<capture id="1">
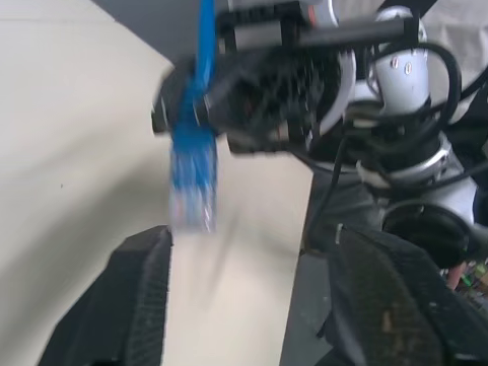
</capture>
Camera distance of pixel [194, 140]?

Roughly 6.3 inches.

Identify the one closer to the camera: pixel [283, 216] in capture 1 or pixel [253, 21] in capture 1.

Pixel [253, 21] in capture 1.

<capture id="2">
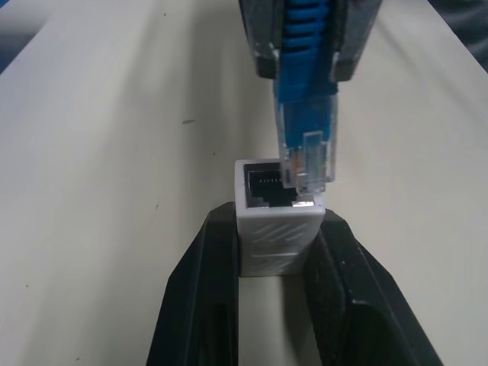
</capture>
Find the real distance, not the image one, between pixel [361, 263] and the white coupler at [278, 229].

Roughly 0.8 inches.

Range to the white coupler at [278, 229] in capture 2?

Roughly 2.8 inches.

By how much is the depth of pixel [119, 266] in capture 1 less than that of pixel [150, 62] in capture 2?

3.6 inches.

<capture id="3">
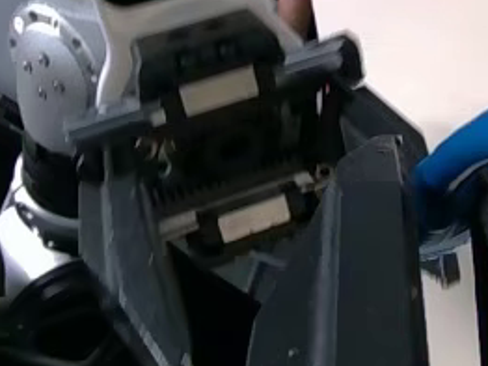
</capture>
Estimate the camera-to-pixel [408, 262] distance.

Roughly 2.7 inches.

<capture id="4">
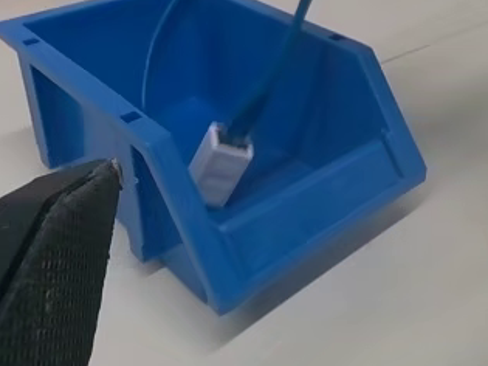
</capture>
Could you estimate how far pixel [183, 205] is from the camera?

Roughly 9.2 inches.

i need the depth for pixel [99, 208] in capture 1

Roughly 12.6 inches.

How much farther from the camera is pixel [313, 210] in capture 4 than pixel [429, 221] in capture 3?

7.0 inches.

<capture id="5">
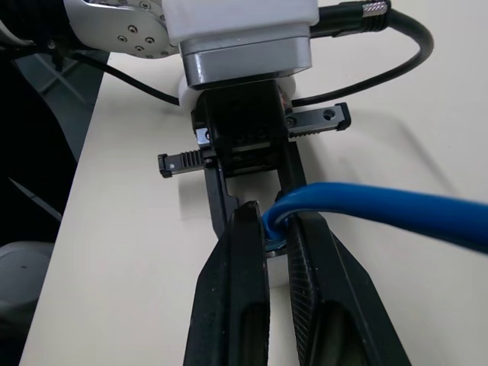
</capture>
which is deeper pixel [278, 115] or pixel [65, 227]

Pixel [65, 227].

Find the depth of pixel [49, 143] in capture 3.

Roughly 12.3 inches.

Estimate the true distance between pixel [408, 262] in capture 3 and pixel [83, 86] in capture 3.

Roughly 9.2 inches.

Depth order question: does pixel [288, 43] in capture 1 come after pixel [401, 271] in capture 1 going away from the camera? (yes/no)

Yes.

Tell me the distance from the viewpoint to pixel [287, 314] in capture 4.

Roughly 11.2 inches.

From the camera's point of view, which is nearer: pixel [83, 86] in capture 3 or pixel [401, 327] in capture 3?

Pixel [401, 327] in capture 3.

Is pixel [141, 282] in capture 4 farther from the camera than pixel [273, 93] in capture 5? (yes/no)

Yes.

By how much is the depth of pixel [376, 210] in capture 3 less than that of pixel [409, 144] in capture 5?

4.9 inches.

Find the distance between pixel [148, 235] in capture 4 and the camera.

Roughly 10.8 inches.

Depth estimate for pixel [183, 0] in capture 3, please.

Roughly 7.3 inches.

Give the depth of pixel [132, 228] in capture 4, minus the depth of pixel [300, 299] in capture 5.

8.2 inches.

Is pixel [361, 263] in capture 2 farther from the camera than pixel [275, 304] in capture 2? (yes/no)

No.

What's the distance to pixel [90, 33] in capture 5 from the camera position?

Roughly 7.4 inches.

